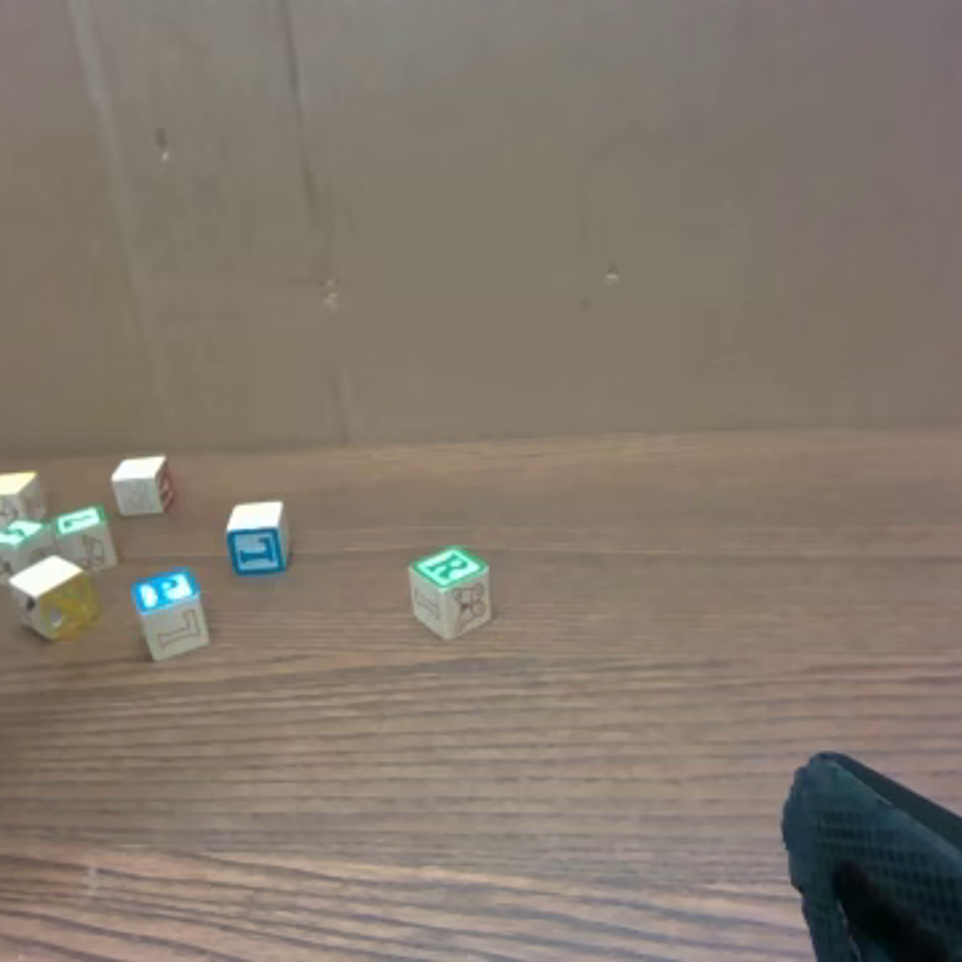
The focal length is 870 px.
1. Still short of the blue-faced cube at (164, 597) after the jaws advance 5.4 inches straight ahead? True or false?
true
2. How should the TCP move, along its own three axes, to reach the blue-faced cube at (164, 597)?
4.2 inches left; 6.4 inches down; 11.7 inches forward
